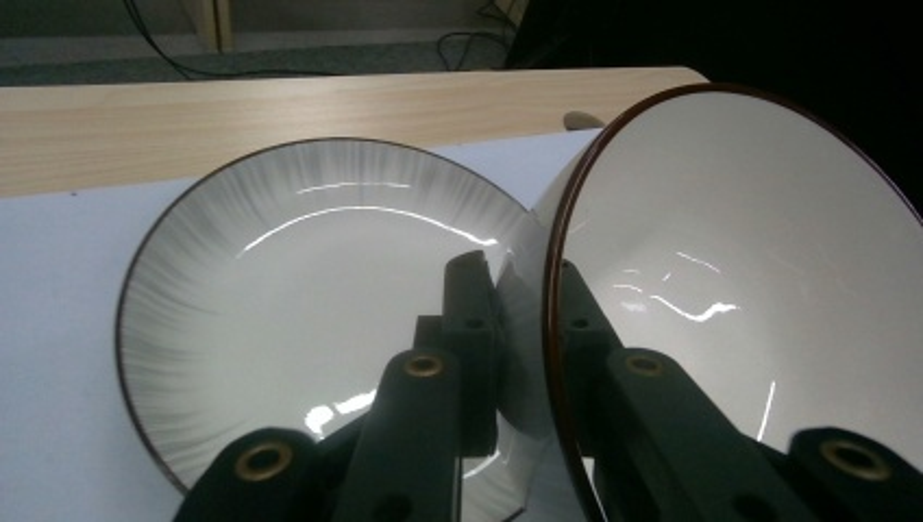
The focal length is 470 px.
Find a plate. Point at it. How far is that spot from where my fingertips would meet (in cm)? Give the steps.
Where the fingertips would meet: at (502, 292), depth: about 11.4 cm
Plate: at (284, 281), depth: about 20.4 cm
Forward = object depth - fingertip depth = 20.4 - 11.4 = 9.0 cm
Right of the fingertips: about -8.7 cm
Down from the fingertips: about 0.1 cm
Straight-line distance = sqrt(forward^2 + right^2 + down^2) = sqrt(9.0^2 + (-8.7)^2 + 0.1^2) = 12.5 cm
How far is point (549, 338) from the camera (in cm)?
7.1
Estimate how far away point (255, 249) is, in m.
0.21
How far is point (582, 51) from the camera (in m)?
1.36
